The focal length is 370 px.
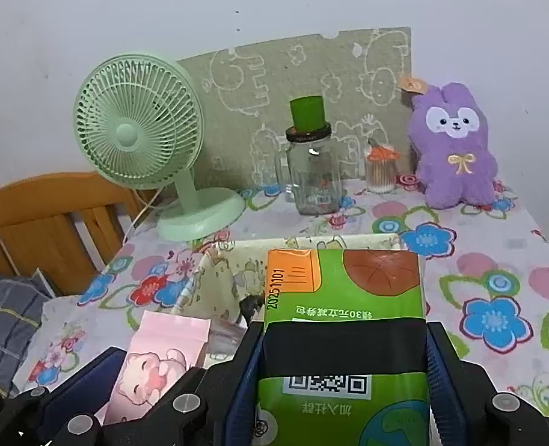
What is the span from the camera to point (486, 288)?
14.79 inches

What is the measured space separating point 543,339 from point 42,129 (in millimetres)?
1064

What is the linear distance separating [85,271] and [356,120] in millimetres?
834

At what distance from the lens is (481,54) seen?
1.780 feet

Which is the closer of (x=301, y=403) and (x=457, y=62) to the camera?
(x=301, y=403)

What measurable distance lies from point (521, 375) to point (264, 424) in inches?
11.82

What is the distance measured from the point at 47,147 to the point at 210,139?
18.37 inches

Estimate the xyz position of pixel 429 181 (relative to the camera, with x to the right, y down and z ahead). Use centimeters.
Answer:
(24.5, -6.8, 55.3)

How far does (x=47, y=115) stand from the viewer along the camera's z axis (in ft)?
2.522

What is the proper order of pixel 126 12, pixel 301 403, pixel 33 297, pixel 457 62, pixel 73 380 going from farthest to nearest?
1. pixel 33 297
2. pixel 126 12
3. pixel 457 62
4. pixel 73 380
5. pixel 301 403

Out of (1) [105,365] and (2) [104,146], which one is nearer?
(1) [105,365]

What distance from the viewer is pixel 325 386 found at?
0.091 meters

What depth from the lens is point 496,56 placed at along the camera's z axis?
0.537 meters

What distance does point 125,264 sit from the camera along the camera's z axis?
609 millimetres

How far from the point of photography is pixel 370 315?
0.346 feet

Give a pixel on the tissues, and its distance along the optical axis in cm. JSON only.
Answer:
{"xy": [346, 307], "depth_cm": 10.9}

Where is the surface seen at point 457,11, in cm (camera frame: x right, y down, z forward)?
(30.2, -38.0, 51.6)

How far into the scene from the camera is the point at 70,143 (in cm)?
79.4
